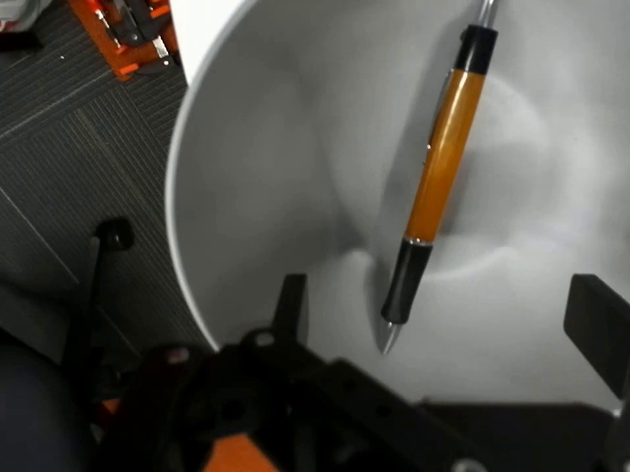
### What's nearer the camera in this picture, point x=150, y=78 or the pen at x=445, y=157?
The pen at x=445, y=157

### I need to know which of point x=369, y=115 and point x=486, y=415 is farther from the camera.
Point x=369, y=115

### what is distance of point x=484, y=447 to the camera
No need to be exact. Don't use digits.
Three inches

### Depth to point x=124, y=267, please. No need to be exact. Don't use digits.
Forty-three inches

### Estimate how far from the lens point x=259, y=200 is. No need to be exact. Don't use digits.
Six inches

### Given 72 inches, is point x=45, y=181 nearer the camera than that? Return a boolean.
True

